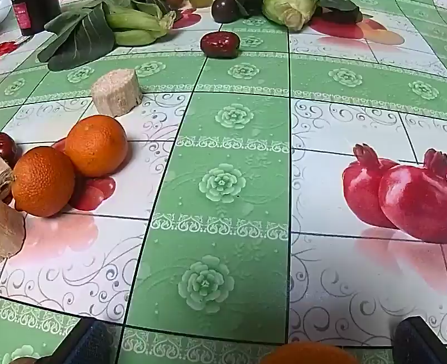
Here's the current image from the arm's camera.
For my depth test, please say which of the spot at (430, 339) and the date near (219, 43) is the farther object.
the date near (219, 43)
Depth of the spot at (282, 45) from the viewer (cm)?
24.8cm
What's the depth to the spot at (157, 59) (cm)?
24.1cm
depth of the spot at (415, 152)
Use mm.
163mm
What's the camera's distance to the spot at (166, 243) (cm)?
13.4cm
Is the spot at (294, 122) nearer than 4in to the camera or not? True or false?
false
